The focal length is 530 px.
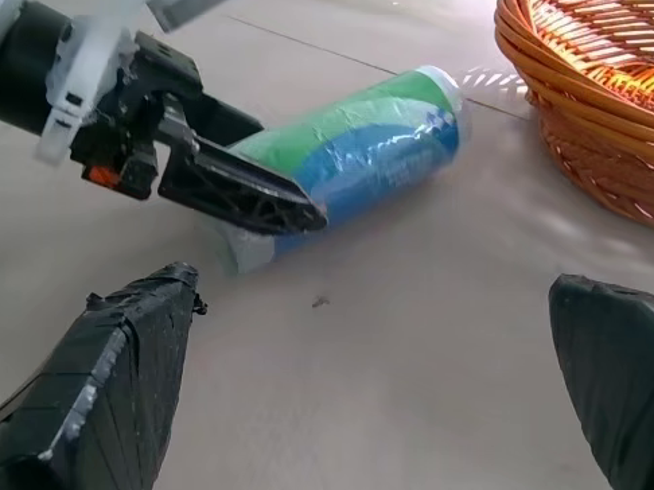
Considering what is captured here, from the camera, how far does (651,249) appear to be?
0.262 metres

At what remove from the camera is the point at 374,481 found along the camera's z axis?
0.596 ft

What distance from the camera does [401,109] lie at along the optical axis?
0.278 meters

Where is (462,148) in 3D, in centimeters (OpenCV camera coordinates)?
(8.1, -5.8, 32.3)

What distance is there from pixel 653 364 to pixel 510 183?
0.239 m

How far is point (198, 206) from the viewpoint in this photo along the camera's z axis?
22.4cm

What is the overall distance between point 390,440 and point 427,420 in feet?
0.053

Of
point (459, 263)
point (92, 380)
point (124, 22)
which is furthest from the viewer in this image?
point (459, 263)

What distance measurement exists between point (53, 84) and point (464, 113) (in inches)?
8.06

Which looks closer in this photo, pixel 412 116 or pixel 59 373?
pixel 59 373

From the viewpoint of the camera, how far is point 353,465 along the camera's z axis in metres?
0.186

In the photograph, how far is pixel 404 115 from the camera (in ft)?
0.908

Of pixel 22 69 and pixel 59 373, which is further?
pixel 22 69

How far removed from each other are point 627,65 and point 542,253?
0.672 feet

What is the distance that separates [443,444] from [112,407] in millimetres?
154

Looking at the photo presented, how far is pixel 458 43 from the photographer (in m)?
0.431

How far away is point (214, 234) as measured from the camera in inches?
10.09

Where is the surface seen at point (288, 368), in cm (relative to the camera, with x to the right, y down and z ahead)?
(-1.5, 5.0, 21.5)

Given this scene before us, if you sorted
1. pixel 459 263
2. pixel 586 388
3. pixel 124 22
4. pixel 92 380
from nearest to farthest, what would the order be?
pixel 92 380
pixel 586 388
pixel 124 22
pixel 459 263

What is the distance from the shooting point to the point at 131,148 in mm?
200

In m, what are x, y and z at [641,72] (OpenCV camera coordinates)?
(0.220, -0.121, 0.375)

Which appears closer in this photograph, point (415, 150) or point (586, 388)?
point (586, 388)

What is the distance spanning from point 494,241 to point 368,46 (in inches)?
8.96
